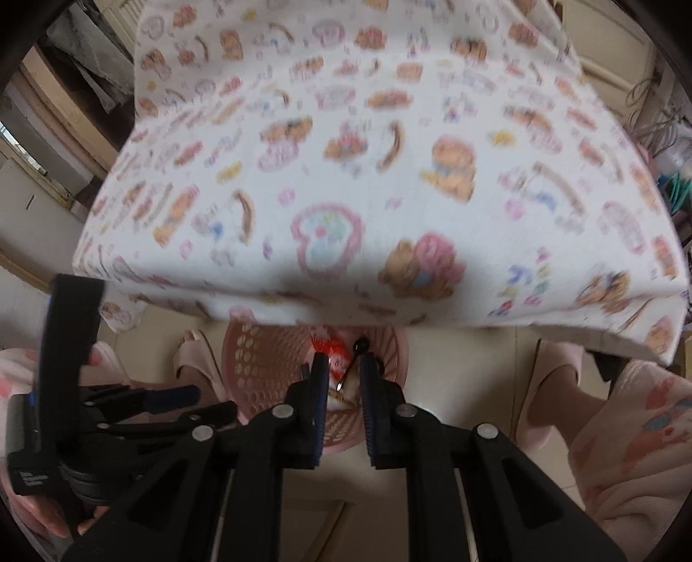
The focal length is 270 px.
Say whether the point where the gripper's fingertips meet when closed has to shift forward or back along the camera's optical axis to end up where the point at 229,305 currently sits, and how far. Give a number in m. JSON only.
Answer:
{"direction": "forward", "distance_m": 0.058}

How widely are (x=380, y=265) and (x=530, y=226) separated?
70 mm

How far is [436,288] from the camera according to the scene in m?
0.102

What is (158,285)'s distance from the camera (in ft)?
0.548

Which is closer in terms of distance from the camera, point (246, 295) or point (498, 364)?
point (246, 295)

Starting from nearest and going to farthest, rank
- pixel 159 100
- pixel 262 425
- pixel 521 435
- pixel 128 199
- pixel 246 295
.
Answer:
pixel 262 425, pixel 246 295, pixel 128 199, pixel 159 100, pixel 521 435

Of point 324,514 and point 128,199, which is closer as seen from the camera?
point 128,199

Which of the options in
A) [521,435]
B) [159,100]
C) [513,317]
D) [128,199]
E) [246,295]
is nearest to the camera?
[513,317]

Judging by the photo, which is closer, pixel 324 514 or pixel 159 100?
pixel 159 100

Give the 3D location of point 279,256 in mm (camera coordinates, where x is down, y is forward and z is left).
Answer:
(-16, 114, 28)

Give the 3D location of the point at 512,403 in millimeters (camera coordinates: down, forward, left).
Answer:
(218, 409, -329)

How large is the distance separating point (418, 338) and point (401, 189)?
1.387 feet

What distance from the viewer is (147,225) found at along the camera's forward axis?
15.1 cm

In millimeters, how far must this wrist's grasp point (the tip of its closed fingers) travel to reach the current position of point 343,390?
380

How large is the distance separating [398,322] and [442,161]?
0.084 metres

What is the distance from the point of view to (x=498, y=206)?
9.8 centimetres

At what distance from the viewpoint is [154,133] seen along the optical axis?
24.0 centimetres

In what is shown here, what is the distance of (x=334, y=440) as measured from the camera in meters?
0.284

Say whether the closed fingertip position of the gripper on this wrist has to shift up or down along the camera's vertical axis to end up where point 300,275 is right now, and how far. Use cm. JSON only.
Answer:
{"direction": "up", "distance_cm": 4.4}

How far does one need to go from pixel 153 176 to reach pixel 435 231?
242 millimetres

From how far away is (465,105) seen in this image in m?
0.130

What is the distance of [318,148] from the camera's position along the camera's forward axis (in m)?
0.135

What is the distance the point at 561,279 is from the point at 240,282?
15.1cm

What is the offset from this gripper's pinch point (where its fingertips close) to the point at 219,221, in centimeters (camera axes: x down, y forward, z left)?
(-7.5, 0.0, 6.9)

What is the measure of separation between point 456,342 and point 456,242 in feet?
1.423

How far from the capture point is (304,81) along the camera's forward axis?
18.2 centimetres

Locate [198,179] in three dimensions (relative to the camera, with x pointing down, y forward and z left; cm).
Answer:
(-7.9, 15.3, 10.2)
